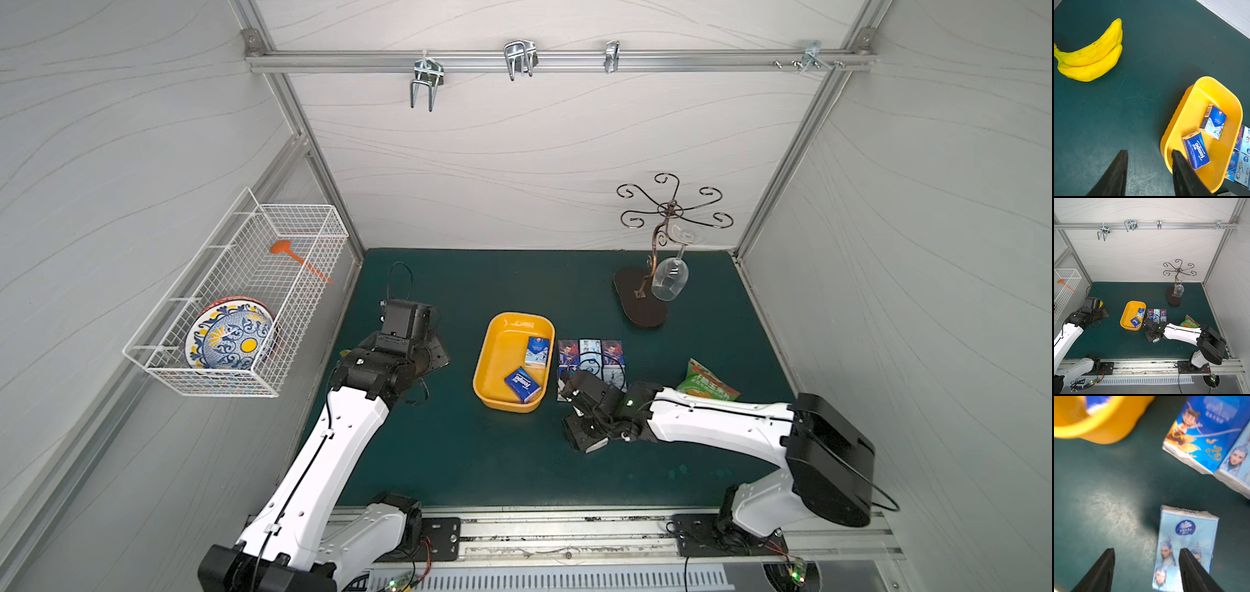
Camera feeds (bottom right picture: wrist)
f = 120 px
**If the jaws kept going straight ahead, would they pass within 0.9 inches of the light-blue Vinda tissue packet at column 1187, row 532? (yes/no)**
no

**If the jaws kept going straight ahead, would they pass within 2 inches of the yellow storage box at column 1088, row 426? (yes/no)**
no

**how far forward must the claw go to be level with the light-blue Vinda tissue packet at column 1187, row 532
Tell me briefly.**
Still 0.8 inches.

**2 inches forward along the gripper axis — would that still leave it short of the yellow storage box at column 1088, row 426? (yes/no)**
no

